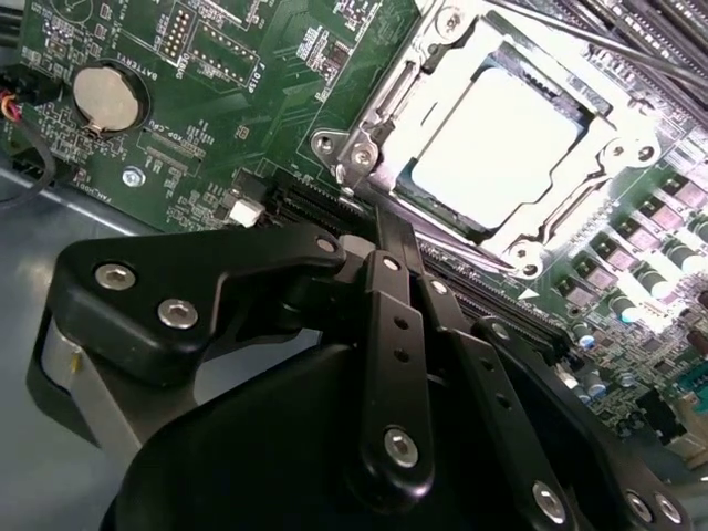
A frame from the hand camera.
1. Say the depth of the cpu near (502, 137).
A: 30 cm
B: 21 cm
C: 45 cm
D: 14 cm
D: 14 cm
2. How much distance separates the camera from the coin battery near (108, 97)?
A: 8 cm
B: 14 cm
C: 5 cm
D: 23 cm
B: 14 cm
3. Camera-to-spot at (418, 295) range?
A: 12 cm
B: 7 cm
A: 12 cm
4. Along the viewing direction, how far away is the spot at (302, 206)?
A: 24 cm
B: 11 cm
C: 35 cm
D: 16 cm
D: 16 cm
